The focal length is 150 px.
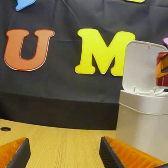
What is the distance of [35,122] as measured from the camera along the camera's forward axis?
0.717m

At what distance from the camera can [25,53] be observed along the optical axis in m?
0.742

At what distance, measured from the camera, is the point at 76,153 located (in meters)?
0.464

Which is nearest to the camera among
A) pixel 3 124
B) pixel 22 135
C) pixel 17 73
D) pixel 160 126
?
pixel 160 126

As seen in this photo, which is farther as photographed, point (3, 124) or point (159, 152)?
point (3, 124)

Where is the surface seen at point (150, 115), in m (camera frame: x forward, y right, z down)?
(0.277, 0.139, 0.074)

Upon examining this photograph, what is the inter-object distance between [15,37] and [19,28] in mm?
72

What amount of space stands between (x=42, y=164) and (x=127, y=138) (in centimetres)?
26.0

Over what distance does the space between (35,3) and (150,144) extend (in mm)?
994

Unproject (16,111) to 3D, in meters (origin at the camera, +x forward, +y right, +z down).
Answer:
(0.711, -0.358, 0.172)

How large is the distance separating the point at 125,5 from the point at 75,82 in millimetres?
659

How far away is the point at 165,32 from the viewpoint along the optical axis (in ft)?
2.723

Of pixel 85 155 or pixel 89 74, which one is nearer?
pixel 85 155

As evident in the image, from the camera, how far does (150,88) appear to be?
1.539 feet

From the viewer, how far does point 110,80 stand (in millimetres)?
764

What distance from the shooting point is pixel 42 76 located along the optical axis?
0.740 meters

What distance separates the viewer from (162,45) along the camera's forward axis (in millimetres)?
820

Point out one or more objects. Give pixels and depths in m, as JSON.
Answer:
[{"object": "bin", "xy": [152, 126], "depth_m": 0.275}]
